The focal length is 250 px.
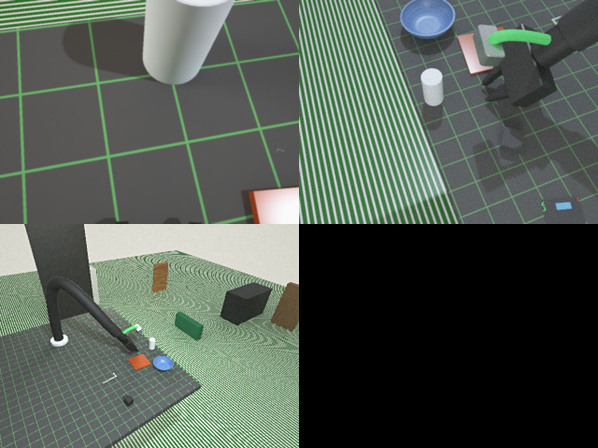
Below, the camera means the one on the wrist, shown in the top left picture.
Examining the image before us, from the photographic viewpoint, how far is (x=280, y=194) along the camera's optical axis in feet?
0.37

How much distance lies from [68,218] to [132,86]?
0.227ft

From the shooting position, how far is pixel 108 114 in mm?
127

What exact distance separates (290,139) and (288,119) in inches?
0.42

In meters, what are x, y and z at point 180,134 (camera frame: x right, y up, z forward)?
(0.016, -0.011, 0.126)

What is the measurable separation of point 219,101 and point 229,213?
5.5cm

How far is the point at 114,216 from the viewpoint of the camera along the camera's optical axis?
0.368 feet

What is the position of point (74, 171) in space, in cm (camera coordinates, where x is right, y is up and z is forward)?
(-3.5, -2.8, 11.7)

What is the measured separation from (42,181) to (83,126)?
0.03m

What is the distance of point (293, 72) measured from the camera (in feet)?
0.46

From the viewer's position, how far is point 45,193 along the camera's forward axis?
114 mm

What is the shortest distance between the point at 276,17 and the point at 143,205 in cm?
13.3

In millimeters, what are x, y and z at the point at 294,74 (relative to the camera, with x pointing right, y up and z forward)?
(81, 21, 141)

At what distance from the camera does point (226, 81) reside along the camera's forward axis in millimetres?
137

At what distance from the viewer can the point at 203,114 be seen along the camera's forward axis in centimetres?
13.0

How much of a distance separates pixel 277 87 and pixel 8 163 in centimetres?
14.2

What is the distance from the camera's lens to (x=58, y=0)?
1.20 m

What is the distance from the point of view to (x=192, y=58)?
11.0 centimetres
